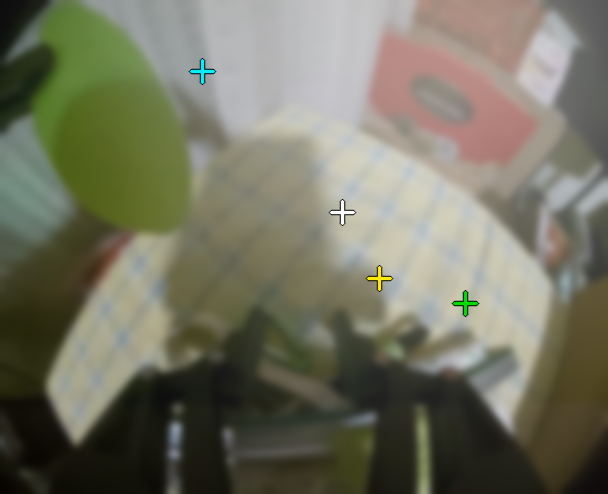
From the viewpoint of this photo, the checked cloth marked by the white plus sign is 150mm away.
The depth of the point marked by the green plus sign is 124mm.
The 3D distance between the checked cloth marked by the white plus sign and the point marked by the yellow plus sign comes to 49mm.
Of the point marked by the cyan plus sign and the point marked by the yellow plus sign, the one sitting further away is the point marked by the cyan plus sign.
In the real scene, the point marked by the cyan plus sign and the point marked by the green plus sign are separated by 287mm, point to point.
